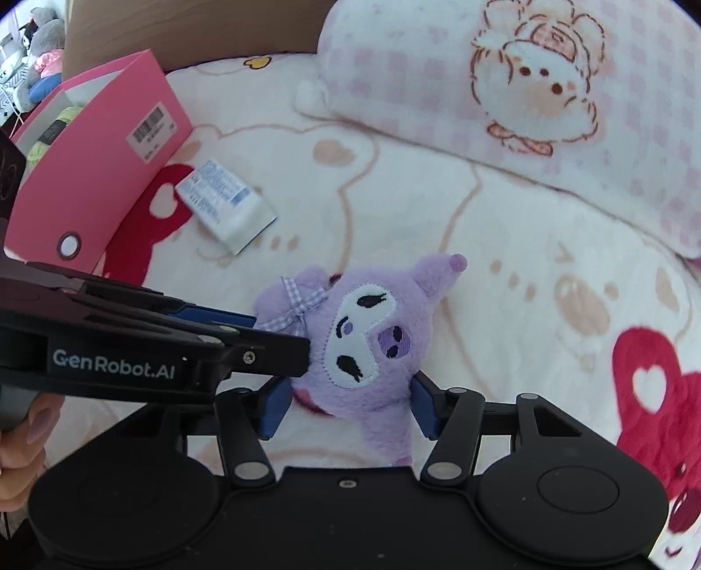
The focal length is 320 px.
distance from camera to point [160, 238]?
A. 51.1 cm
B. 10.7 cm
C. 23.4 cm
C
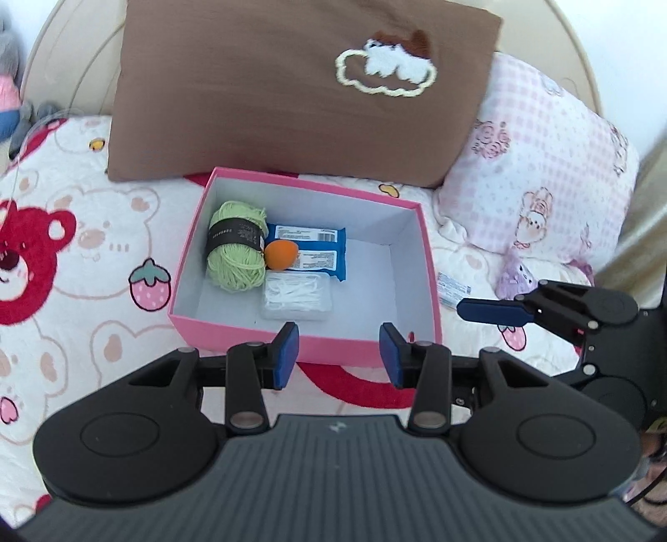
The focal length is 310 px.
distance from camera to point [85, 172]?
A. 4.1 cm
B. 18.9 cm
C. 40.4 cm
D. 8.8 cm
C
